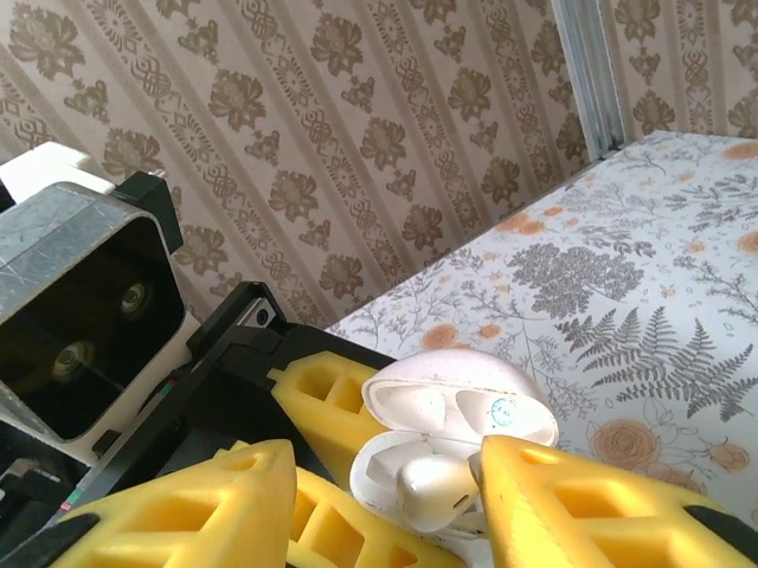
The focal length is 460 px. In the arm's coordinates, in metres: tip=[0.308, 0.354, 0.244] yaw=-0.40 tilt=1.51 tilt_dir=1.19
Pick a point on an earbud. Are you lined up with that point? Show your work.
Earbud: at (438, 488)
Going straight down, the gripper lands at: (402, 480)
Gap right in the image ≈ 0.008 m
Gap up in the image ≈ -0.005 m
Image right, in the arm's axes = (cos(yaw), sin(yaw)) = (cos(-0.40), sin(-0.40)) = (0.921, -0.389)
Image up, in the arm's axes = (-sin(yaw), cos(yaw)) = (0.389, 0.921)
Move = gap right · image right + gap up · image up = 0.008 · (0.921, -0.389) + (-0.005) · (0.389, 0.921) = (0.005, -0.008) m
New position = tip + move = (0.308, 0.354) + (0.005, -0.008) = (0.313, 0.346) m
Distance to move = √(0.005² + (-0.008)²) = 0.009 m
Lined up (within 0.02 m)? 0.009 < 0.02, so yes
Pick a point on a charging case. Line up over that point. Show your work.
Charging case: at (443, 399)
Going straight down, the gripper lands at: (402, 480)
Gap right in the image ≈ 0.012 m
Gap up in the image ≈ 0.016 m
Image right, in the arm's axes = (cos(yaw), sin(yaw)) = (cos(-0.40), sin(-0.40)) = (0.921, -0.389)
Image up, in the arm's axes = (-sin(yaw), cos(yaw)) = (0.389, 0.921)
Move = gap right · image right + gap up · image up = 0.012 · (0.921, -0.389) + 0.016 · (0.389, 0.921) = (0.017, 0.010) m
New position = tip + move = (0.308, 0.354) + (0.017, 0.010) = (0.325, 0.364) m
Distance to move = √(0.017² + 0.010²) = 0.01972 m
Already lined up (within 0.02 m)? 0.01972 < 0.02, so yes
